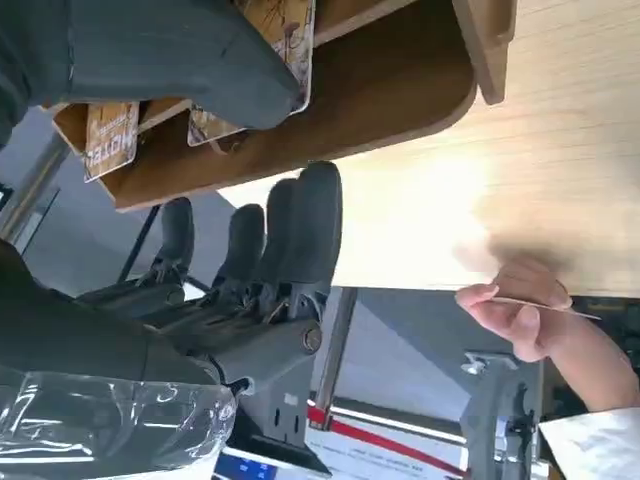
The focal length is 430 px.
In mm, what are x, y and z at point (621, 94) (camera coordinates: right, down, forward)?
(166, -81, 252)

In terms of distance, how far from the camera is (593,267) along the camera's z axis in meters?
0.43

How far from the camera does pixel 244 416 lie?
118.4 centimetres

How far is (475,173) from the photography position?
347 mm

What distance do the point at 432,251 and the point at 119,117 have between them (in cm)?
36.4

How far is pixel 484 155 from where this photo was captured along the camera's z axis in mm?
325

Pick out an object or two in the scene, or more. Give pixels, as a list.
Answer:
- holder (361, 100)
- card (292, 28)

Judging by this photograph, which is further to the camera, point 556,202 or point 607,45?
point 556,202

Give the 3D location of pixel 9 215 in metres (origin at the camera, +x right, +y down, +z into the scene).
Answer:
(-0.849, -0.067, 1.110)

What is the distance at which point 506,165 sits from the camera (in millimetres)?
329

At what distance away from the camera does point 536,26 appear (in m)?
0.23

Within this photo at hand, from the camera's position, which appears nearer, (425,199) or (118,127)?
(118,127)

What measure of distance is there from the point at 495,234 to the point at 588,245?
76 mm

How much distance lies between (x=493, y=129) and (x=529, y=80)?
4.7 centimetres

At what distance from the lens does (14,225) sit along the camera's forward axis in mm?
1119

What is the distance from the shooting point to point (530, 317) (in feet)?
1.31

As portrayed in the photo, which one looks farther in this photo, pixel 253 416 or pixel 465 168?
pixel 253 416

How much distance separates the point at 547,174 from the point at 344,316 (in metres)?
1.76
